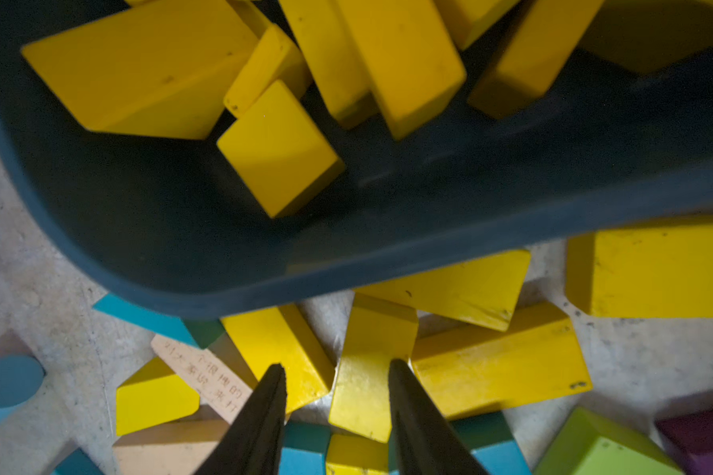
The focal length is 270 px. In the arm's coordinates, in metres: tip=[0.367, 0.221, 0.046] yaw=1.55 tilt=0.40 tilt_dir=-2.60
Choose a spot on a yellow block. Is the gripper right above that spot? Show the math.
Yellow block: at (372, 340)
Where the gripper would land: (341, 368)
Error right in the picture ≈ 0.012 m
Error up in the picture ≈ 0.012 m
Picture right, in the arm's axes = (cos(yaw), sin(yaw)) = (cos(1.55), sin(1.55)) = (0.021, 1.000)
Picture up, in the arm's axes = (-sin(yaw), cos(yaw)) = (-1.000, 0.021)
Move = error right × picture right + error up × picture up = 0.012 × (0.021, 1.000) + 0.012 × (-1.000, 0.021) = (-0.012, 0.012) m
New position = tip + move = (0.367, 0.221) + (-0.012, 0.012) = (0.355, 0.233) m
Length of the move = √((-0.012)² + 0.012²) = 0.017 m
Lined up (within 0.02 m)? 0.017 < 0.02, so yes
